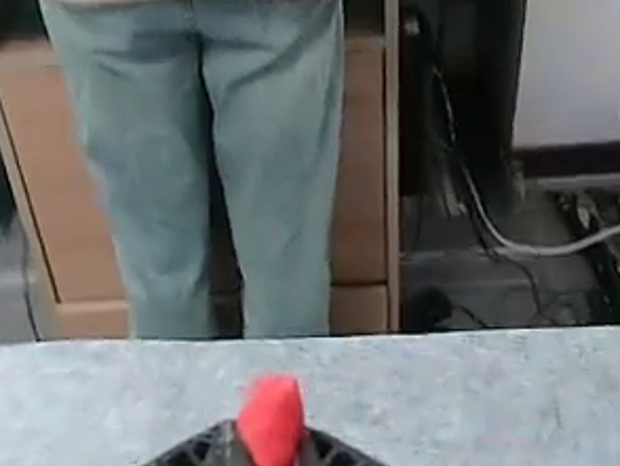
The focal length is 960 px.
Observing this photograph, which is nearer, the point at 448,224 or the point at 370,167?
the point at 370,167

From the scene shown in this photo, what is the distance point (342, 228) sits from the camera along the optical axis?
1.53m

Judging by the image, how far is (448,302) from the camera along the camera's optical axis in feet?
6.22

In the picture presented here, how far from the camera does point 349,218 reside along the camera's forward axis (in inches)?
59.91

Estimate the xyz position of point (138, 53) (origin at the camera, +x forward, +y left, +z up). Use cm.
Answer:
(110.4, 19.6, 20.5)

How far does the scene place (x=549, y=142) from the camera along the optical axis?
224.9cm

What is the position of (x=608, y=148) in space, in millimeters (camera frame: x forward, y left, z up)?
(2221, -689, 194)

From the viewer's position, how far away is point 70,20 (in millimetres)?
1090

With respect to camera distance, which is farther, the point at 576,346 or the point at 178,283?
the point at 178,283

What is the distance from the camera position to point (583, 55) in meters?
2.12

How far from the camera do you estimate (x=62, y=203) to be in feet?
4.89

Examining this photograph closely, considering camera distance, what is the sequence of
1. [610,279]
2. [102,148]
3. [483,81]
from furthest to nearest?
[483,81] → [610,279] → [102,148]

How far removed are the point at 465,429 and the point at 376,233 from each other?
1.00 m

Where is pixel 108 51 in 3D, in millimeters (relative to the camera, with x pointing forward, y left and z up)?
(1101, 229, 206)

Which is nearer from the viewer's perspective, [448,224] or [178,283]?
[178,283]

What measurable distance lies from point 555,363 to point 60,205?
1.06 metres

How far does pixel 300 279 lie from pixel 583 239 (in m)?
0.92

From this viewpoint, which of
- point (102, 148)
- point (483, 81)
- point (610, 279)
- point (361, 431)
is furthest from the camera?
point (483, 81)

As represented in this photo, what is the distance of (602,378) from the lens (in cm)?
57.6

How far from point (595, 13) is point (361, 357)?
1.66m

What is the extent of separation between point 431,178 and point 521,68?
326 mm

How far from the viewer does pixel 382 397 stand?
57.5 centimetres

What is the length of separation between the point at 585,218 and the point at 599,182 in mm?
148
